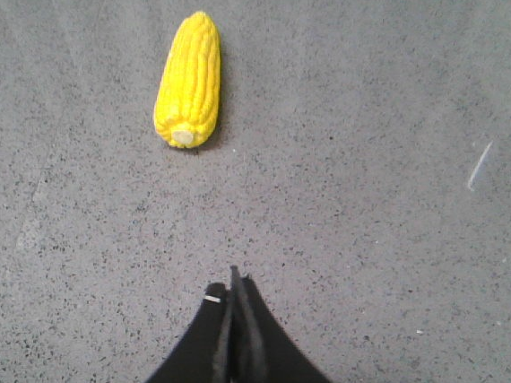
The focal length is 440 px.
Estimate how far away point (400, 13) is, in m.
0.50
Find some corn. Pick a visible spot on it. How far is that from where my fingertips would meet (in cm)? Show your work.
Where the fingertips would meet: at (236, 316), depth ≈ 11.7 cm
Corn: at (188, 93), depth ≈ 34.8 cm
Ahead = object depth - fingertip depth = 34.8 - 11.7 = 23.1 cm
Right of the fingertips ≈ -3.2 cm
Down from the fingertips ≈ -11.2 cm
Straight-line distance = √(ahead² + right² + down²) = √(23.1² + (-3.2)² + (-11.2)²) = 25.9 cm
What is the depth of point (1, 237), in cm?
31.9
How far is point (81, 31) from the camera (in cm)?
49.2
